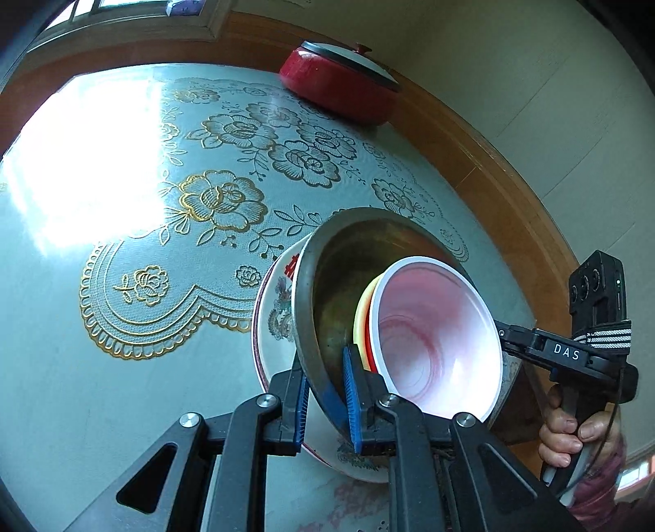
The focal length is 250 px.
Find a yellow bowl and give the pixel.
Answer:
[362, 315]

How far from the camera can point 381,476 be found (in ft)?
0.37

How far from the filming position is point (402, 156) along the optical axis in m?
0.54

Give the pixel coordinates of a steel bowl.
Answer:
(328, 287)

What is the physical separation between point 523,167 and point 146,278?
4.529 feet

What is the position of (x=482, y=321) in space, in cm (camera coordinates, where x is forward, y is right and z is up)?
(16.2, 11.7, -2.7)

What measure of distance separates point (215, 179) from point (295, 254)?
0.14 metres

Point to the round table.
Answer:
[123, 368]

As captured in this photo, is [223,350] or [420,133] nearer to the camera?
[223,350]

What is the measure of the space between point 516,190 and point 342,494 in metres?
1.32

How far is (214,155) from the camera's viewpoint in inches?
9.84

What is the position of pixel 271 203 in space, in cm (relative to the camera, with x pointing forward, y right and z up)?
(24.9, -5.7, 8.6)

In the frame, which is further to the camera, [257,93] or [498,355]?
[257,93]

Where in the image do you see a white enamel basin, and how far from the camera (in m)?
[274, 311], 0.147 m

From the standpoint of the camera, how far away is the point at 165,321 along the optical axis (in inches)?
5.76

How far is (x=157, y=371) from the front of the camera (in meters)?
0.13

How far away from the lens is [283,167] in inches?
11.45

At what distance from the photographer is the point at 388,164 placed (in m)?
0.46

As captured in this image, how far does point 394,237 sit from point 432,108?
4.788 feet

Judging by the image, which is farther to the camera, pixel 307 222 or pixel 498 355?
pixel 307 222

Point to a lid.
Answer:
[349,59]

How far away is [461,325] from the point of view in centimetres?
16.9
